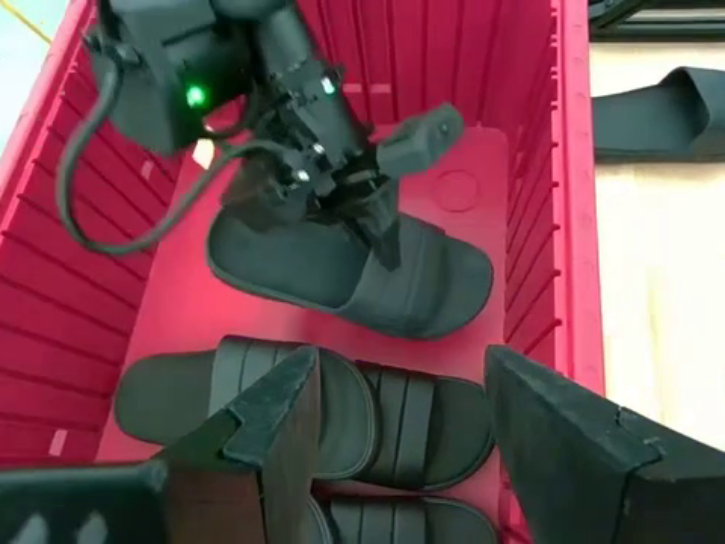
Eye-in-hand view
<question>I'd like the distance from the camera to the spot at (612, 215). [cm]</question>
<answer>around 52.0 cm</answer>
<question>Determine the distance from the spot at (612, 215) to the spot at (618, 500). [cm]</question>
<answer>around 52.3 cm</answer>
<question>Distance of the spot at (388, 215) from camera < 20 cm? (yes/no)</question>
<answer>no</answer>
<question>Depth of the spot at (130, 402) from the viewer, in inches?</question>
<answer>around 18.0 in</answer>
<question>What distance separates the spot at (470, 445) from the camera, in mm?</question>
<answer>around 404 mm</answer>
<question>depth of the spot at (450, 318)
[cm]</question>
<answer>around 40.8 cm</answer>
